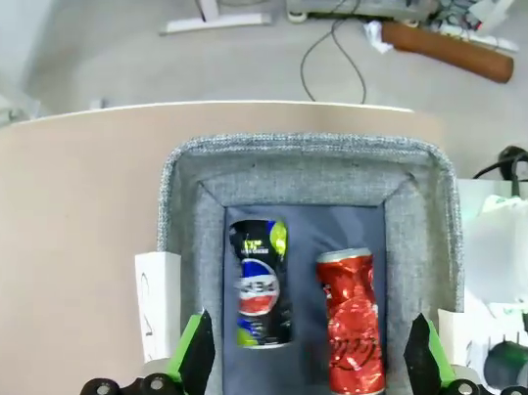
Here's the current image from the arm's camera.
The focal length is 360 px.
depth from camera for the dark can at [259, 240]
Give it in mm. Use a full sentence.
From the lens, the dark can at [259, 240] is about 290 millimeters away.
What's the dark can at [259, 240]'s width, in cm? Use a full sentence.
From the image, the width of the dark can at [259, 240] is estimated at 4.0 centimeters.
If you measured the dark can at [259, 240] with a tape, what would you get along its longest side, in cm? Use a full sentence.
The physical length of the dark can at [259, 240] comes to roughly 10.4 centimeters.
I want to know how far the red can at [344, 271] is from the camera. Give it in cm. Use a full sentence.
From the lens, the red can at [344, 271] is about 29.5 centimeters away.
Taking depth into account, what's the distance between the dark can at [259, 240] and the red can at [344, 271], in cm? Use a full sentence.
The vector from the dark can at [259, 240] to the red can at [344, 271] has a length of 7.6 centimeters.
